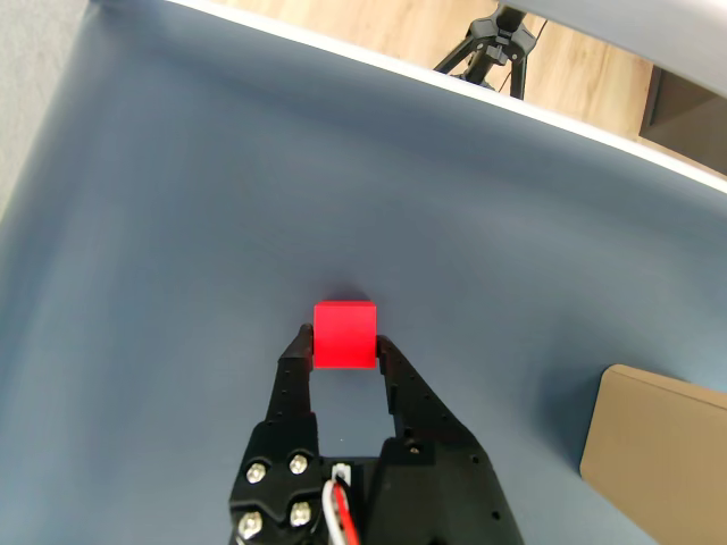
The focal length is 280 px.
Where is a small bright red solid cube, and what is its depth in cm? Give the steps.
Position in the image: (343, 332)
Edges: (344, 300), (344, 368)
Span in pixels = 368 - 300 = 68 px
Physical span: about 3.4 cm
Depth = focal length * physical span / span in pixels = 280 * 3.4 / 68 = 14.0 cm
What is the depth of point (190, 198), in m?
0.17
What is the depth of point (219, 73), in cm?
16.7
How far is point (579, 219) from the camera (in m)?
0.17
